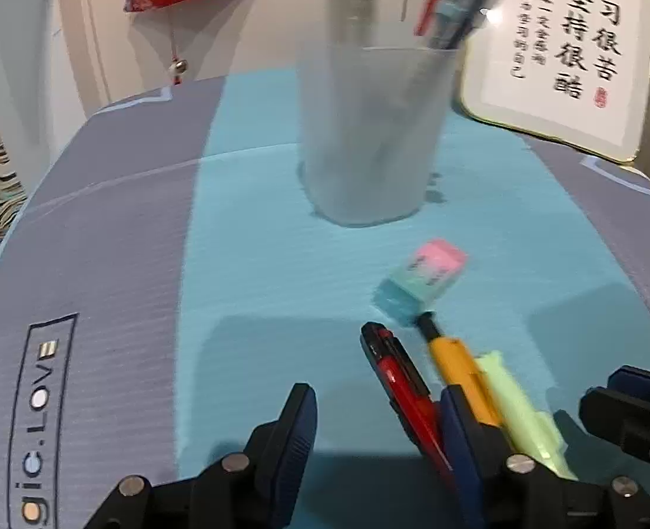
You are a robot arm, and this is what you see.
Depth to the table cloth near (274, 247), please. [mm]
180 millimetres

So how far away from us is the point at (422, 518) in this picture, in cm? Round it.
10 centimetres

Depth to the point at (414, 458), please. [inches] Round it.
4 inches

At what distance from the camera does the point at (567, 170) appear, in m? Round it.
0.23 metres

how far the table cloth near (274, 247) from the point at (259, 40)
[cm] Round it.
49 centimetres

